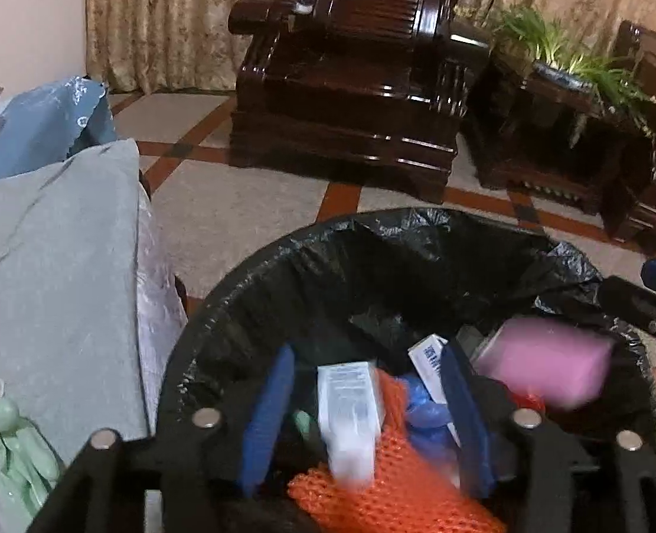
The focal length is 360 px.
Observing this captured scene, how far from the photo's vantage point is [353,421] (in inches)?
10.64

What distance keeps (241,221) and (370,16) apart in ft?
3.575

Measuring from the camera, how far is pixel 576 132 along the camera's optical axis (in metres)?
1.553

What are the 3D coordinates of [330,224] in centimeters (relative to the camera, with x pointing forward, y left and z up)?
(29.0, -0.2, 3.4)

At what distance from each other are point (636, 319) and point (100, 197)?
44.1 centimetres

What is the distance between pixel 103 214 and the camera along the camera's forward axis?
306 millimetres

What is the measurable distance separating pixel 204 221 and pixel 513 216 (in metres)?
1.099

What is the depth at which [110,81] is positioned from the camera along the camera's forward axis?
1.874 metres

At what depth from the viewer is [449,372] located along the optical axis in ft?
0.345

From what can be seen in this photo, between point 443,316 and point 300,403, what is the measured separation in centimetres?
15.4

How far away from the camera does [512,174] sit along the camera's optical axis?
4.308 feet

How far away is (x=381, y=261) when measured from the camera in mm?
303

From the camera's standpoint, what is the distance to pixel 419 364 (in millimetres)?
307

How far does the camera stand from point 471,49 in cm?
86.8

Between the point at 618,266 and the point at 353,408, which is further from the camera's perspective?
the point at 618,266

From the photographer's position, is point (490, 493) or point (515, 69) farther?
point (515, 69)

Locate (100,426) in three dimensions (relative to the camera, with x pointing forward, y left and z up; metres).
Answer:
(0.168, 0.136, -0.093)

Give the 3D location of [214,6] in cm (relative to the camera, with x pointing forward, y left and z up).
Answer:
(156.7, 67.7, 142.4)

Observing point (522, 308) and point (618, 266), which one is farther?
point (618, 266)

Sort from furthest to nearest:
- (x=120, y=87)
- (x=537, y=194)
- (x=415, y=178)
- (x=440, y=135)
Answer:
1. (x=120, y=87)
2. (x=537, y=194)
3. (x=415, y=178)
4. (x=440, y=135)

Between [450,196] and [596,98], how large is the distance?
2.471ft

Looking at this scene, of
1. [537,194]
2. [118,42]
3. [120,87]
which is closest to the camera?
[537,194]

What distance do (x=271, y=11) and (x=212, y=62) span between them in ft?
3.512
